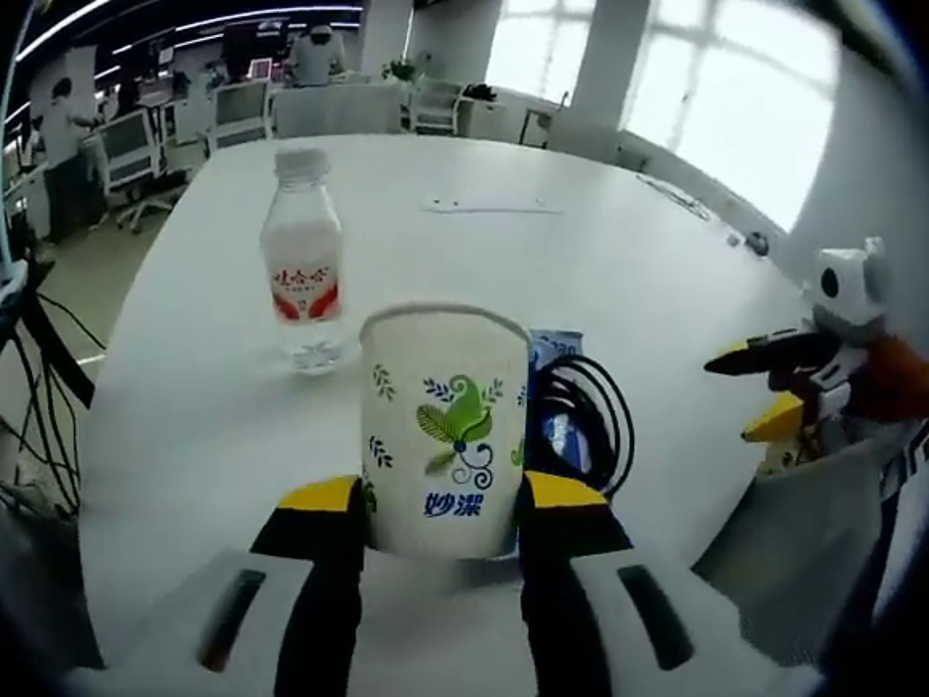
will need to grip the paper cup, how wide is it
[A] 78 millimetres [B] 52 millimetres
B
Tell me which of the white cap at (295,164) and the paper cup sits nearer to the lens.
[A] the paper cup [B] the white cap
A
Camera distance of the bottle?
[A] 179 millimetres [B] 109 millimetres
A
